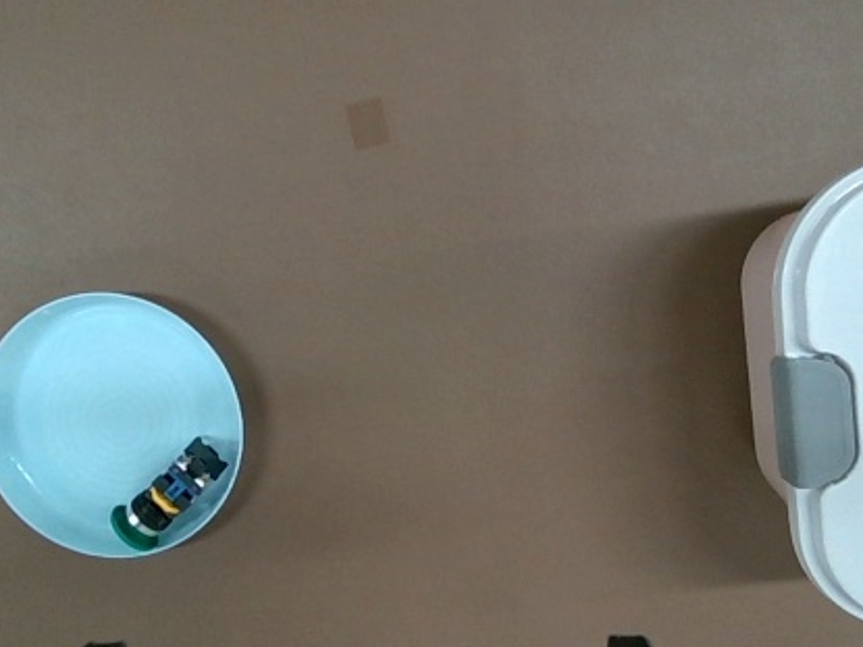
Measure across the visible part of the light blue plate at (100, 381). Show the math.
Physical size ≈ 18.2 cm
Opposite edges: (110, 294), (110, 556)
Size in pixels = 556 − 294 = 262 px
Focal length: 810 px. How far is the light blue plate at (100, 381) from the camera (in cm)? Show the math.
Depth = focal length × physical size / size in pixels = 810 × 18.2 / 262 = 56.3 cm
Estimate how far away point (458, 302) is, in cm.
54.0
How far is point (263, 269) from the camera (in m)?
0.54
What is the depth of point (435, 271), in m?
0.54
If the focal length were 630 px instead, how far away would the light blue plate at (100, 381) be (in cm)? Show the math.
Depth = focal length × physical size / size in pixels = 630 × 18.2 / 262 = 43.8 cm
